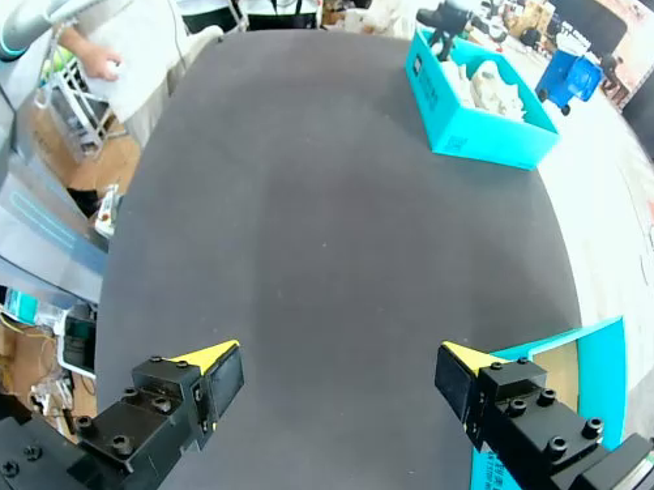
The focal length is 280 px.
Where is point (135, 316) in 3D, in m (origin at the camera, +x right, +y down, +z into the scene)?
(-0.323, 0.118, 0.368)

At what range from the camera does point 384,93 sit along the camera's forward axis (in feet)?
1.970

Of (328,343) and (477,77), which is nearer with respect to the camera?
(328,343)

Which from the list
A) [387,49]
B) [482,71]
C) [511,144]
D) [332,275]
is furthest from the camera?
[387,49]

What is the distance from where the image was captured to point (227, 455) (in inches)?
11.77

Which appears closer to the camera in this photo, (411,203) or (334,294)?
(334,294)

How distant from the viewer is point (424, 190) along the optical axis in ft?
1.606

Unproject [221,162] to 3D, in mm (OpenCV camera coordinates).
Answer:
(-206, -159, 490)

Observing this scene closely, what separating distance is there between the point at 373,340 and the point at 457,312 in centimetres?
14.8

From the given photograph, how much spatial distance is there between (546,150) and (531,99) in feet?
0.509

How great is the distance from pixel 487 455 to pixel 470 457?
2.04 inches

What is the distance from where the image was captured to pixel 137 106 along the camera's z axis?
67.7cm

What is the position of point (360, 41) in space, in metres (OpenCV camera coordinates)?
(0.102, -0.672, 0.720)

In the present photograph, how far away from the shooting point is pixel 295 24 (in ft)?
3.744

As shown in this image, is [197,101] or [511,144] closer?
[511,144]

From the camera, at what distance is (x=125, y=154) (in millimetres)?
1421

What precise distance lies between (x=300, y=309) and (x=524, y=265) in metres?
0.432

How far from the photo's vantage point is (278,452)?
1.011ft

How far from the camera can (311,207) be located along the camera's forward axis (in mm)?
461

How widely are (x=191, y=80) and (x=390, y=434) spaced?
92.3 cm

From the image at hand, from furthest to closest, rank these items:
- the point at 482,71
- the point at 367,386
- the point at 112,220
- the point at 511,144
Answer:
the point at 112,220 > the point at 482,71 > the point at 511,144 > the point at 367,386

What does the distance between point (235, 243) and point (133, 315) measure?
22.3 centimetres

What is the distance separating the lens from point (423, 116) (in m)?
0.564
